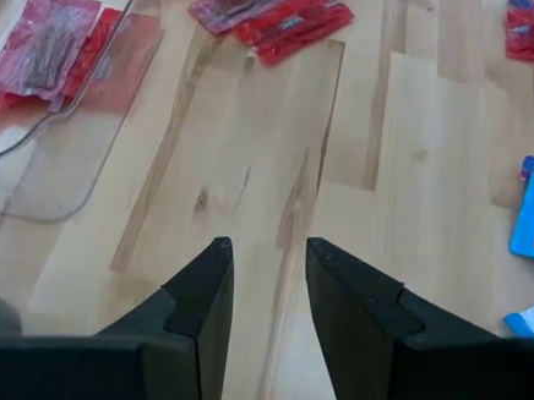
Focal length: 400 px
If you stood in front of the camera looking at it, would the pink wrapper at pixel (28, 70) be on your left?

no

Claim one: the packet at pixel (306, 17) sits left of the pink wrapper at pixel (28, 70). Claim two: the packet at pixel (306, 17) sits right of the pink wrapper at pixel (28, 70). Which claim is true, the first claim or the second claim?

the second claim

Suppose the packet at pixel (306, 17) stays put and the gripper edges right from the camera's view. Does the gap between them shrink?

yes

